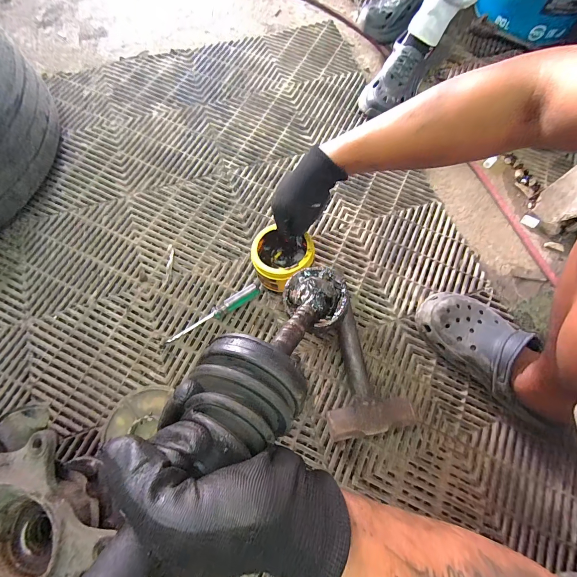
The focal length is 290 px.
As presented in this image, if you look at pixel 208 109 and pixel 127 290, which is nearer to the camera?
pixel 127 290

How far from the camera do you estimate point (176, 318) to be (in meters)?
0.497

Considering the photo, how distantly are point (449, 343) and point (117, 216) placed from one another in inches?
24.57

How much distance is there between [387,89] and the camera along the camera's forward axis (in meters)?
0.619

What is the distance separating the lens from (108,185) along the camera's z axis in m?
0.570

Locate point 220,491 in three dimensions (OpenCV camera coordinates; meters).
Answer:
(-0.034, 0.102, 0.146)

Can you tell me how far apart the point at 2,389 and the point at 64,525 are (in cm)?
26.6

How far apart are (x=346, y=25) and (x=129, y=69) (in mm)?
555

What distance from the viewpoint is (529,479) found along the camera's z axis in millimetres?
429

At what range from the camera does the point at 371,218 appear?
0.574 m

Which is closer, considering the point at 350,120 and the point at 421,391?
the point at 421,391

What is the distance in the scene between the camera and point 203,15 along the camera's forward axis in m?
0.725

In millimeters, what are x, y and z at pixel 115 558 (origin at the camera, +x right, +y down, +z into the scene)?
(-79, 123, 132)

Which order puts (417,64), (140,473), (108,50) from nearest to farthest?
(140,473), (417,64), (108,50)

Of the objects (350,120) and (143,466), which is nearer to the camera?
(143,466)

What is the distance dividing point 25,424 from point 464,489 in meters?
0.588

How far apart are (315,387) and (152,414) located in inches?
10.01

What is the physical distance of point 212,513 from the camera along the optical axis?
13.8cm

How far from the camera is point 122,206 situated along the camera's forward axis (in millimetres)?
555

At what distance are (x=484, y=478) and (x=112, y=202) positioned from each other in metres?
0.779

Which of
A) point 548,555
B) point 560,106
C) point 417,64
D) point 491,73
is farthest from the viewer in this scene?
point 417,64

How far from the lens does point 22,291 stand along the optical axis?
494 millimetres

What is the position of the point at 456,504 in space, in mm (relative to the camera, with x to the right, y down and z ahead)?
(241, 311, 416)
